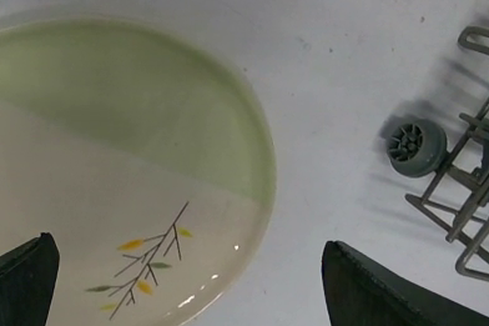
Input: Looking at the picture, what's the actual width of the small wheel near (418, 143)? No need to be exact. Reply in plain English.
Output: 0.03 m, roughly.
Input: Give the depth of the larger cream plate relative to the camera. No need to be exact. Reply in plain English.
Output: Around 0.24 m.
